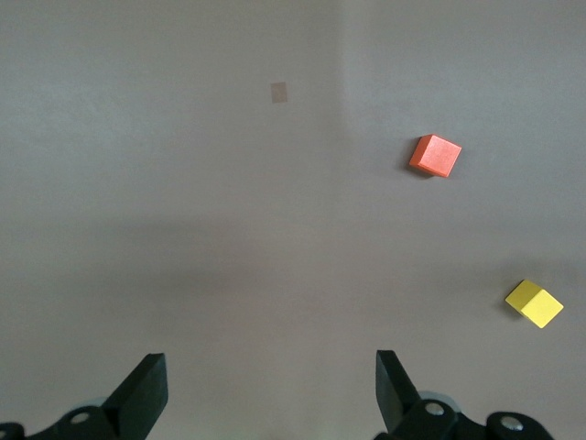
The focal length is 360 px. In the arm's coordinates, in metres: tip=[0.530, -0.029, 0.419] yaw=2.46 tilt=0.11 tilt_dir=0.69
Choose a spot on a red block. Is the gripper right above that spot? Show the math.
Red block: at (436, 153)
Going straight down, the gripper lands at: (295, 211)
Gap right in the image ≈ 0.211 m
Gap up in the image ≈ 0.090 m
Image right, in the arm's axes = (cos(yaw), sin(yaw)) = (cos(2.46), sin(2.46)) = (-0.777, 0.630)
Image up, in the arm's axes = (-sin(yaw), cos(yaw)) = (-0.630, -0.777)
Move = gap right × image right + gap up × image up = 0.211 × (-0.777, 0.630) + 0.090 × (-0.630, -0.777) = (-0.221, 0.063) m
Target = tip + move = (0.530, -0.029) + (-0.221, 0.063) = (0.309, 0.034) m
Length of the move = √((-0.221)² + 0.063²) = 0.230 m
Lined up (within 0.02 m)? 0.230 ≥ 0.02, so no
